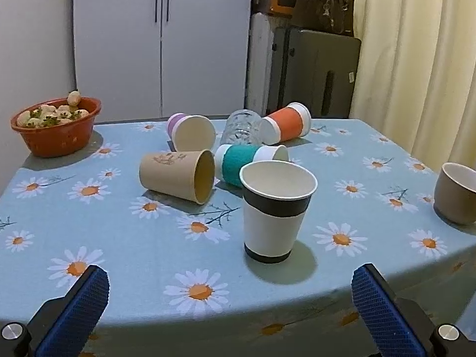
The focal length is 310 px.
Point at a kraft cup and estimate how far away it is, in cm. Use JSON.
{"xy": [185, 175], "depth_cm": 36.7}
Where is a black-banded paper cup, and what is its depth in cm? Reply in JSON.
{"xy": [270, 233], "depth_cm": 29.0}
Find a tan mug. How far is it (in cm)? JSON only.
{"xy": [462, 193], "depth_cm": 34.9}
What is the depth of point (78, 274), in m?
0.277
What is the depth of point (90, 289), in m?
0.092
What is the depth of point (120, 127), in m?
0.622
